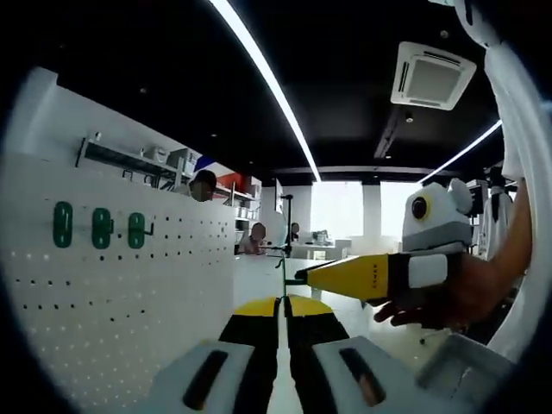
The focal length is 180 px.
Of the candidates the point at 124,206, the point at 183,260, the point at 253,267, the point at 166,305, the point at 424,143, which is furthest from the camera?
the point at 424,143

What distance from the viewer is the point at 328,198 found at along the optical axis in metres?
5.267

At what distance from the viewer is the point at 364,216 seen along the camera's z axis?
16.257 feet

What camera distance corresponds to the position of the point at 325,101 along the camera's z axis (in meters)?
2.343

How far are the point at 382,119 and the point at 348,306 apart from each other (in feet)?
10.181

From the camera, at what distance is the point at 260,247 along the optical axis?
215.7cm

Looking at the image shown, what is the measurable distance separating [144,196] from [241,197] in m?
3.906

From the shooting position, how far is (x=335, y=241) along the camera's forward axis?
3449 mm

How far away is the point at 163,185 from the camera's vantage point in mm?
2718

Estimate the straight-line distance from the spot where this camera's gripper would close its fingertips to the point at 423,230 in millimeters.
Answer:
144

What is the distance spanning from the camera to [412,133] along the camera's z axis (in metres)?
2.642

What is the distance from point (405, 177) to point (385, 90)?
3.980 meters

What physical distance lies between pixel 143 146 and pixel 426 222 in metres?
3.204

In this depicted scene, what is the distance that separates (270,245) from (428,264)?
2148 mm

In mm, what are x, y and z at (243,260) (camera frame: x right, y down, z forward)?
(-345, 477, 1710)

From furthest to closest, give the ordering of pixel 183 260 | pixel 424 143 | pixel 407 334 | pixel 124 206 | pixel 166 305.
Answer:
pixel 424 143, pixel 407 334, pixel 183 260, pixel 166 305, pixel 124 206

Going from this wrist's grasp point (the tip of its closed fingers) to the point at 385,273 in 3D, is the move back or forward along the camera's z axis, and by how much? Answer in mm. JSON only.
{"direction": "back", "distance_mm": 37}

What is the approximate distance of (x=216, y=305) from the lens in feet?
1.073

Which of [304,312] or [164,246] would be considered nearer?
[304,312]

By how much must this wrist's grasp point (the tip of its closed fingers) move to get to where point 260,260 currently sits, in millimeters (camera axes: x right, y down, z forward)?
(-173, 430, 1583)

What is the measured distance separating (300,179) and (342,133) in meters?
2.445

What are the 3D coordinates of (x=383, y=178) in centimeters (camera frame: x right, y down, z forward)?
(320.2, -100.8, 490.3)

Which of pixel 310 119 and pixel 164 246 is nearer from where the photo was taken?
pixel 164 246

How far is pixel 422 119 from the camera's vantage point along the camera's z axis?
2.108 metres

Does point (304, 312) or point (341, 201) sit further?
point (341, 201)

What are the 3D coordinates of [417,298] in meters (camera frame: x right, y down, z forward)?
(0.101, 0.064, 0.093)

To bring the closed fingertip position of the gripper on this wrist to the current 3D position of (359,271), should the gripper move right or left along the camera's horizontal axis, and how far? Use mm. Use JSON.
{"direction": "right", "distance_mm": 48}
